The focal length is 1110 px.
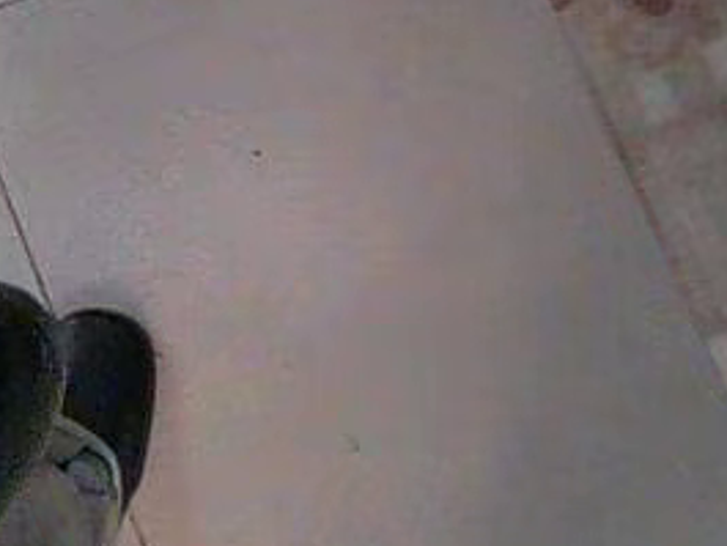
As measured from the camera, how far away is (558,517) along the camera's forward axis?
69.0 cm

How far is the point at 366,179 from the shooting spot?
0.664 m

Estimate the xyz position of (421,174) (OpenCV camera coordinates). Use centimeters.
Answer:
(3.4, -5.9, 67.1)

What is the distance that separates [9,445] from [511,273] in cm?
59.9

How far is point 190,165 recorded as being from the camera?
2.118ft

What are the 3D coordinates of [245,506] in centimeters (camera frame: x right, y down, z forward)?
(-7.0, 13.7, 65.7)

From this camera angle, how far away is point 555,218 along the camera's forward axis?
68.7 centimetres

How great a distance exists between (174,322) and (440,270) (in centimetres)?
16.2

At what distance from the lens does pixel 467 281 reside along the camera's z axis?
0.677 m

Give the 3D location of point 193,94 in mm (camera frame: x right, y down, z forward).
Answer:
(-101, -105, 645)

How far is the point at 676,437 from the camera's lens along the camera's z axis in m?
0.703

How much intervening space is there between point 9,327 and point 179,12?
0.575 meters

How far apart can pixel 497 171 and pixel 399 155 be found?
0.203 feet

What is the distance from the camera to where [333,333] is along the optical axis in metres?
0.663

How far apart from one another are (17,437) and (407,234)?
1.890 ft

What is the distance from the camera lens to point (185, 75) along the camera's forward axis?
64.4 centimetres

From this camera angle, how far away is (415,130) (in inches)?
26.37

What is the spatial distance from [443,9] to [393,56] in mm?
42
